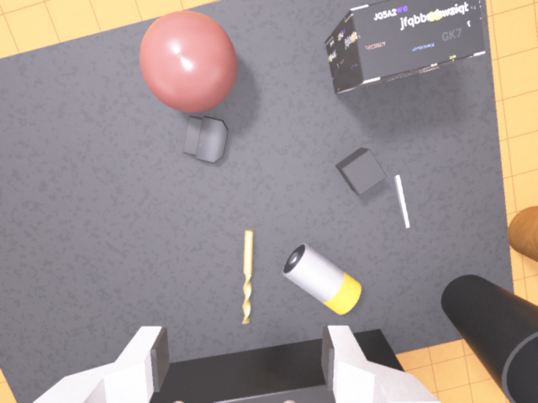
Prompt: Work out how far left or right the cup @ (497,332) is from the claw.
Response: Right 17.2 cm.

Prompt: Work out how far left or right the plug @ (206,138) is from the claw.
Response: Left 3.8 cm.

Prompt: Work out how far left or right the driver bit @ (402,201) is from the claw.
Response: Right 12.8 cm.

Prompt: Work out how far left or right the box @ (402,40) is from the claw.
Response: Right 8.9 cm.

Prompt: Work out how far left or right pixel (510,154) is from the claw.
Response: Right 22.0 cm.

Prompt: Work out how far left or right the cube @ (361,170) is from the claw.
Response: Right 8.4 cm.

